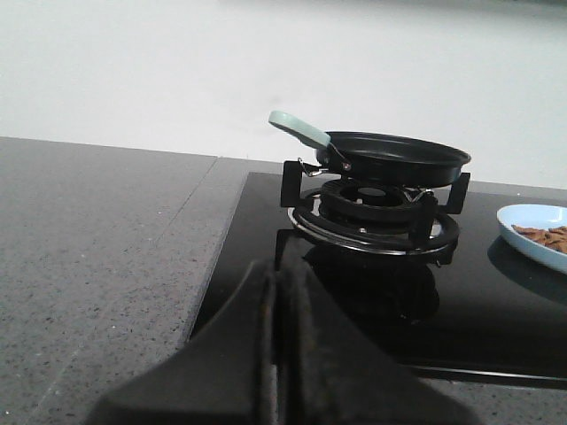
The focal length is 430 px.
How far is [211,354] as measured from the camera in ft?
0.232

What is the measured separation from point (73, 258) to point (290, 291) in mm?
302

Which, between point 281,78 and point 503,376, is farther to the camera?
point 281,78

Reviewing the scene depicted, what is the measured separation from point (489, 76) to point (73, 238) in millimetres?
644

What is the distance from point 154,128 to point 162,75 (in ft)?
0.291

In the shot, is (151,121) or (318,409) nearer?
(318,409)

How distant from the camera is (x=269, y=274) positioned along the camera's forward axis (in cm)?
11.5

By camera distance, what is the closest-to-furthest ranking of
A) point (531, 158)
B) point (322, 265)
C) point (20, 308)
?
1. point (20, 308)
2. point (322, 265)
3. point (531, 158)

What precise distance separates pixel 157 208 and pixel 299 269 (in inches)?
15.62

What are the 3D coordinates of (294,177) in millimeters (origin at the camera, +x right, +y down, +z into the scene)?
(11, -16, 448)

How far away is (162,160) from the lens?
687 mm

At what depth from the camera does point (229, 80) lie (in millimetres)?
703

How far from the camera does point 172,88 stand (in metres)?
0.707

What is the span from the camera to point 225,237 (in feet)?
1.363

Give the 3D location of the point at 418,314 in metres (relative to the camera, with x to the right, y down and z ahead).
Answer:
(0.095, 0.087, 0.310)

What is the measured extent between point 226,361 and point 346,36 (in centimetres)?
68.0

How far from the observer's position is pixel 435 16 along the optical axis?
0.673 meters

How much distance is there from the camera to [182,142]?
2.417ft

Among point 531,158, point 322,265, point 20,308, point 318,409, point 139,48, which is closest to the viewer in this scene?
point 318,409

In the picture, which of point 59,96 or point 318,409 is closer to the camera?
point 318,409

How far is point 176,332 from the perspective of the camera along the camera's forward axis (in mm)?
273

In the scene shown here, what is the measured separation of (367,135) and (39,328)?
40.4 cm

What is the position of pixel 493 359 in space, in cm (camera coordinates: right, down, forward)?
(12.9, 10.2, 27.0)
